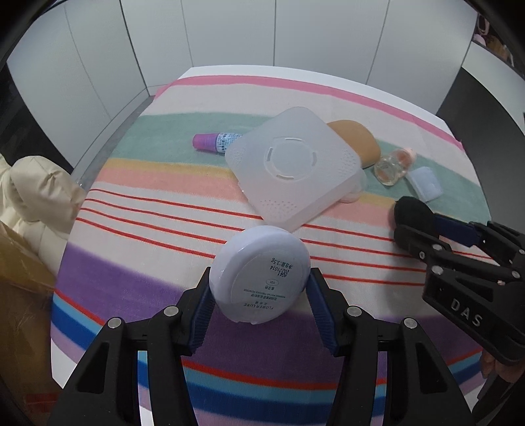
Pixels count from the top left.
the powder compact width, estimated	5.3 cm
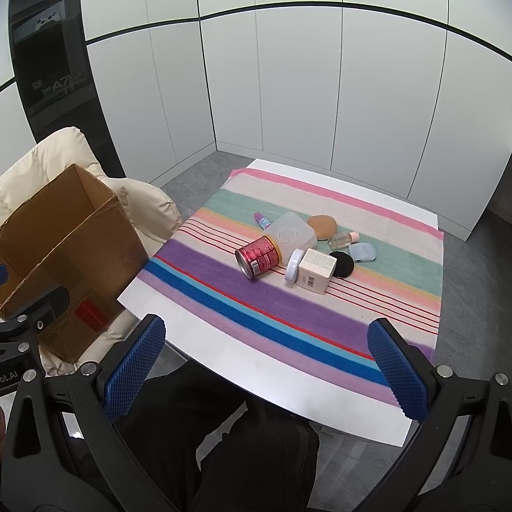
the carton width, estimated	5.4 cm
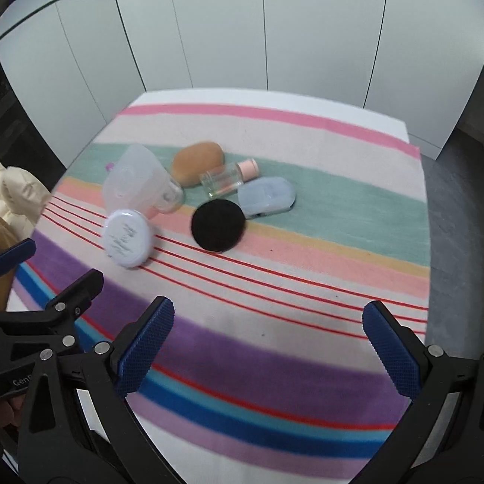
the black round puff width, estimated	5.3 cm
